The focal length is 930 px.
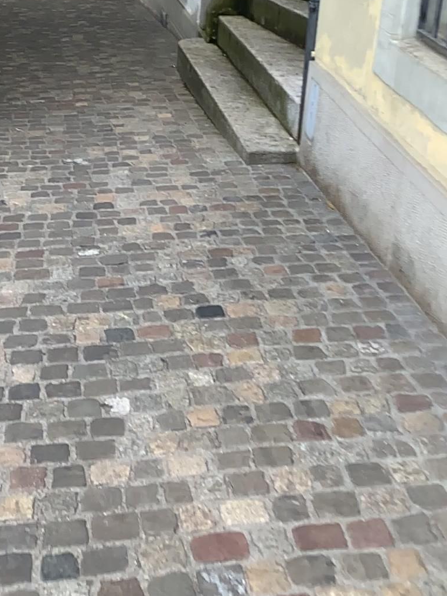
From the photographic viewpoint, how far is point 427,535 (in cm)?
207

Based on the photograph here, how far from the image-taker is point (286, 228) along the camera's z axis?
375cm

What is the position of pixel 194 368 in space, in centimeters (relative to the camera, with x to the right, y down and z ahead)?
(-9, 20, 272)

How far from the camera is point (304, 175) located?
4.36m

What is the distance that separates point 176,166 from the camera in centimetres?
455

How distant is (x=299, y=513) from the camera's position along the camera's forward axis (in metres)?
2.13

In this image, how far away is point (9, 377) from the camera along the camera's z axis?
2.67m

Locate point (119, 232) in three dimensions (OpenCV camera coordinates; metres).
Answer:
(-0.41, -0.26, 3.69)

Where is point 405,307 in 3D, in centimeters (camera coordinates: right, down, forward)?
(60, 3, 312)

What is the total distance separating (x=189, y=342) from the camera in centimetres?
287

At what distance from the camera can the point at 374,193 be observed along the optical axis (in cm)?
350

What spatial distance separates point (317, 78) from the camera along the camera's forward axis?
3.92 meters

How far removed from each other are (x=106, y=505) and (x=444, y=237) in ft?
4.45
